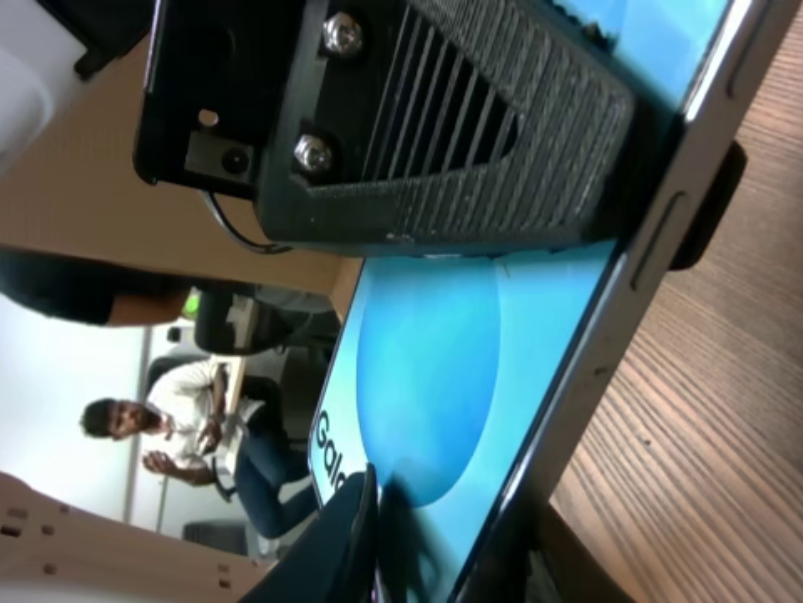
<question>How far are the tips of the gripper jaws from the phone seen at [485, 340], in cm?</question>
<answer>3.4 cm</answer>
